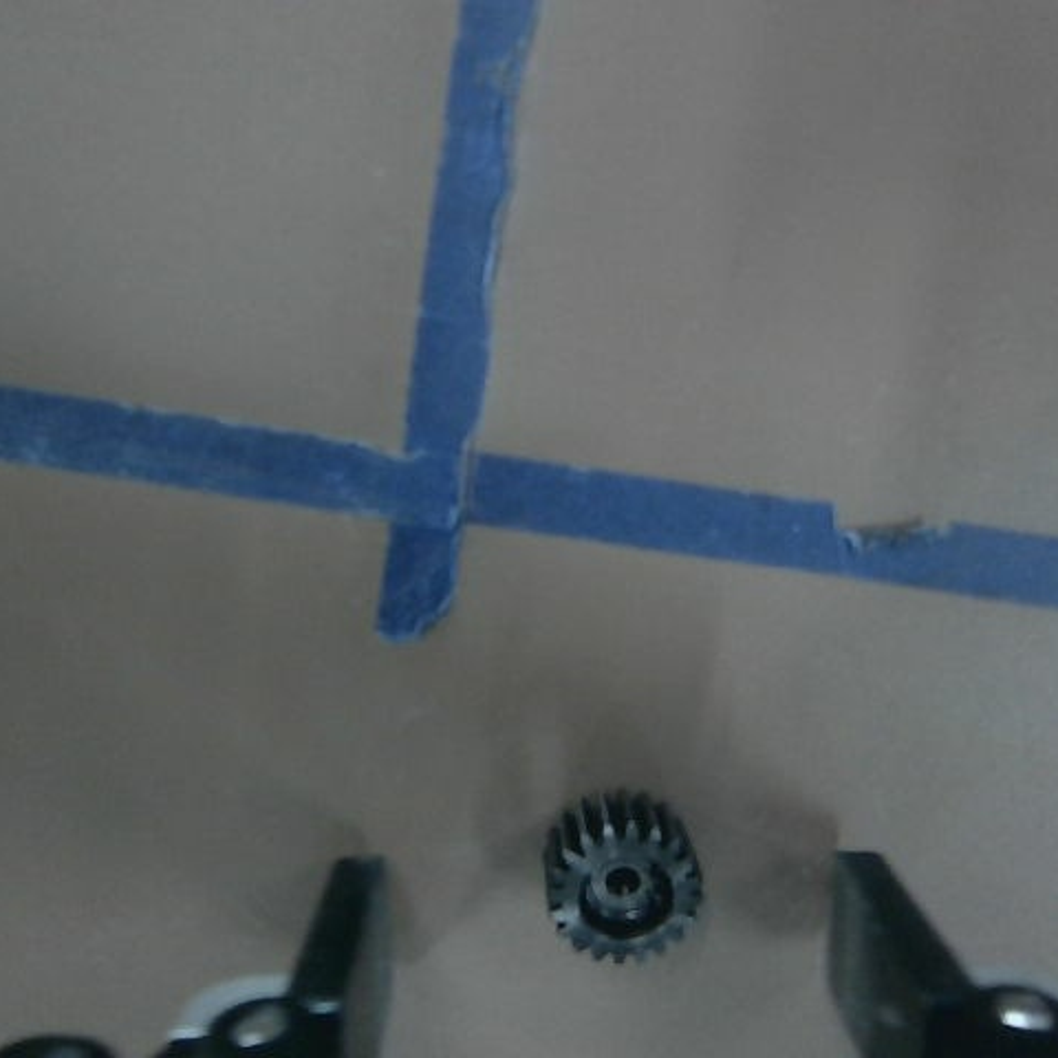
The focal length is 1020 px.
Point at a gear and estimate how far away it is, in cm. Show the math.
Position in the image: (620, 860)
Opposite edges: (612, 795), (632, 954)
Size in the image = sqrt((632 - 612)**2 + (954 - 795)**2) = 160 px
Real size ~ 2.3 cm
Depth = focal length * real size / size in the image = 1020 * 2.3 / 160 = 14.7 cm
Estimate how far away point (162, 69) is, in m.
0.126
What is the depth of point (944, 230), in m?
0.133
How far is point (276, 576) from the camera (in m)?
0.141
